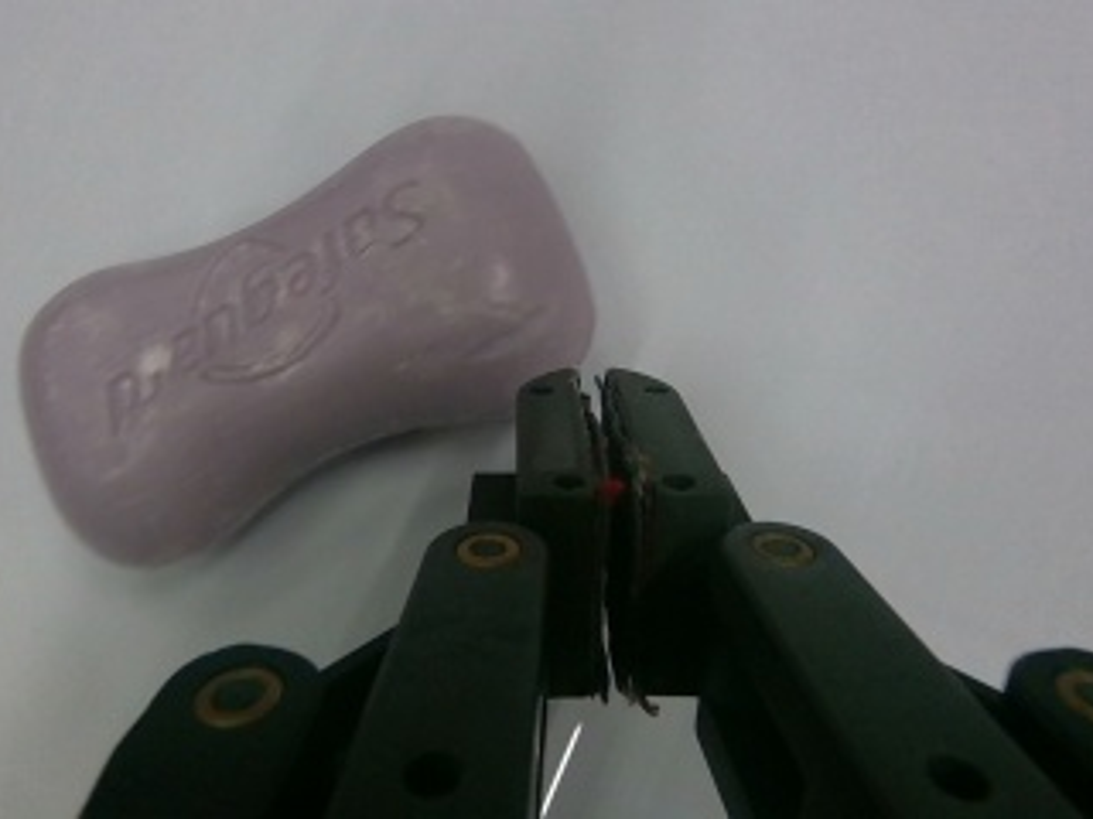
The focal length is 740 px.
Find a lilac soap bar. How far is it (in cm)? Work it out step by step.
Location: (312, 336)
Opposite edges: (40, 466), (563, 221)
Size in the image = sqrt((563 - 40)**2 + (466 - 221)**2) = 578 px
Physical size ~ 9.0 cm
Depth = focal length * physical size / size in the image = 740 * 9.0 / 578 = 11.5 cm
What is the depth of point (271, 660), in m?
0.061
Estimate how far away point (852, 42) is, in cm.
13.8
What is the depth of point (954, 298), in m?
0.129
